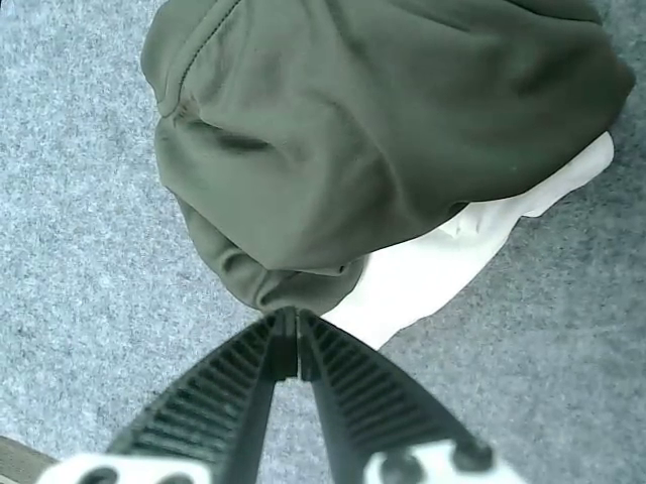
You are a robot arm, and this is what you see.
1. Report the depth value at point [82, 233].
296 mm
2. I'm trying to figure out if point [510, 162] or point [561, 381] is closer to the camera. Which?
point [510, 162]
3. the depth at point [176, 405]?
90 mm
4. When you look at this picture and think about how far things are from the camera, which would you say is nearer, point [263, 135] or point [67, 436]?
point [263, 135]
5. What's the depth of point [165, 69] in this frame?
197 mm
